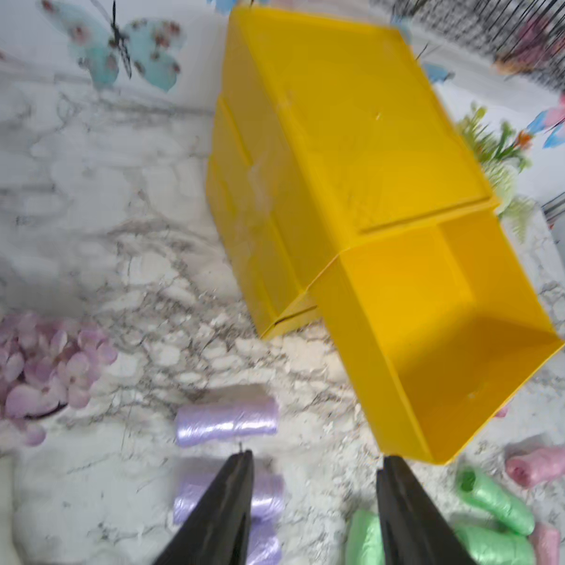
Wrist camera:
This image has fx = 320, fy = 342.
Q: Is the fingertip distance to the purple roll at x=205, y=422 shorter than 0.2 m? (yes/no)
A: no
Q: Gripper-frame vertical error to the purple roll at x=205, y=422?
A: 0.160 m down
